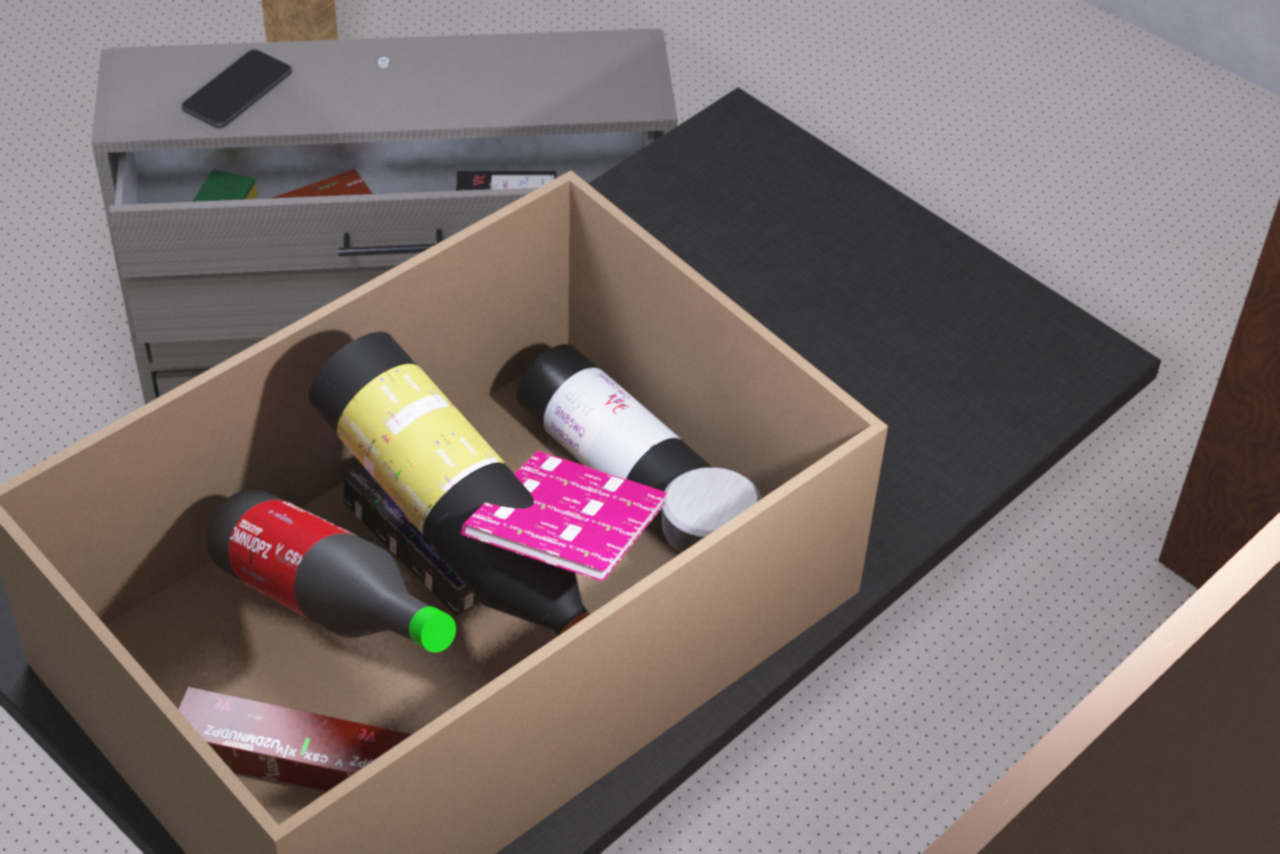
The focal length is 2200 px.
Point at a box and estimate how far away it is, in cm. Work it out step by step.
Pixel: (285, 739)
Endpoints: (282, 781), (297, 710)
Span in the image = √((297 − 282)² + (781 − 710)²) = 73 px
Real span ≈ 5.8 cm
Distance = focal length × real span / span in the image = 2200 × 5.8 / 73 = 174.8 cm
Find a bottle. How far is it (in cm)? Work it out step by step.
Pixel: (439, 475)
Endpoints: (337, 352), (573, 625)
Span in the image = √((573 − 337)² + (625 − 352)²) = 361 px
Real span ≈ 29.9 cm
Distance = focal length × real span / span in the image = 2200 × 29.9 / 361 = 182.2 cm
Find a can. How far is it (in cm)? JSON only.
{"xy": [704, 504], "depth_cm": 186.8}
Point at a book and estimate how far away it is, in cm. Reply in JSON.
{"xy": [570, 516], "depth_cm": 174.1}
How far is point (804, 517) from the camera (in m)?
1.777
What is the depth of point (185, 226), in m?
2.680
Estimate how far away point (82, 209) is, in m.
3.609
